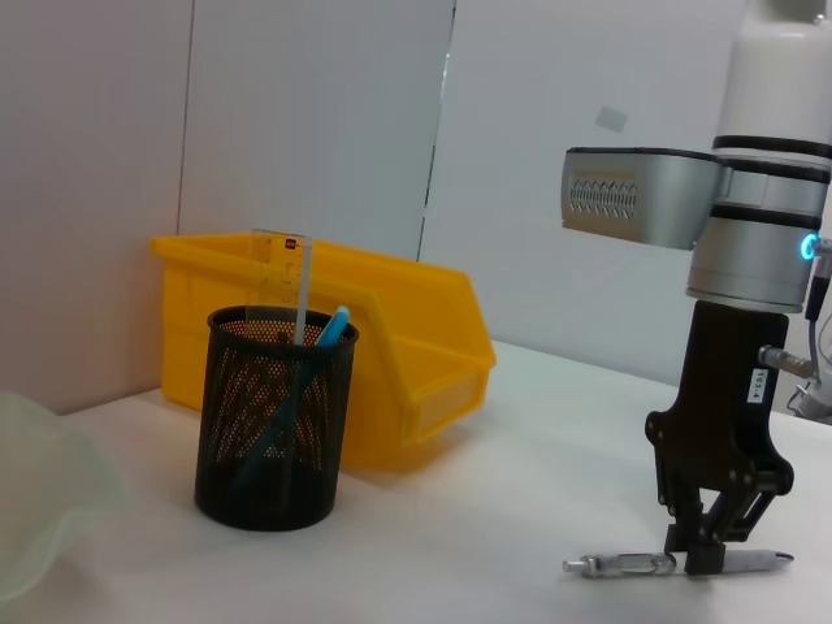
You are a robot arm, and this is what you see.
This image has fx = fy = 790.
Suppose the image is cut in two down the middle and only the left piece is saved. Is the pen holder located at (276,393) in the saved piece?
yes
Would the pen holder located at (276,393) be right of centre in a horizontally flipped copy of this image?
yes
